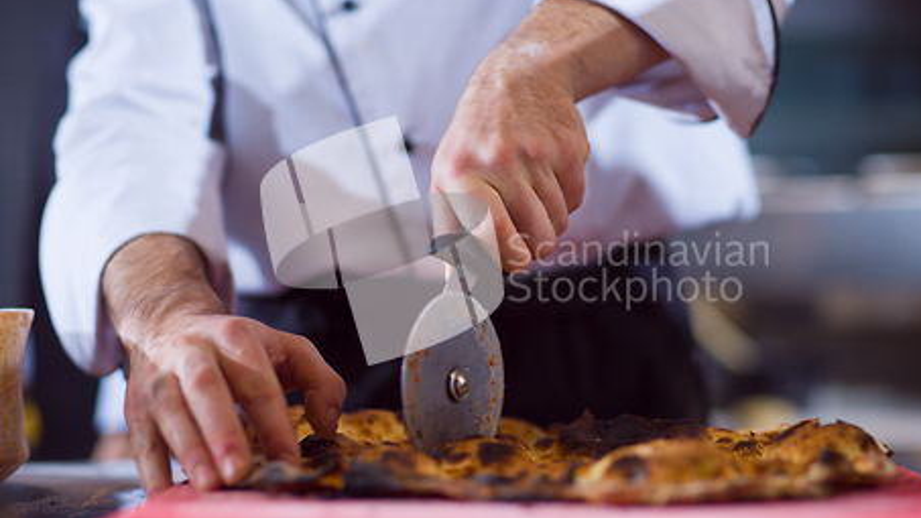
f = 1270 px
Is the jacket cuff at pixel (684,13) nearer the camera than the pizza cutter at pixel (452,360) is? no
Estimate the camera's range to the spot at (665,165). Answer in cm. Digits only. 106.5
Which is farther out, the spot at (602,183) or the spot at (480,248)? spot at (602,183)
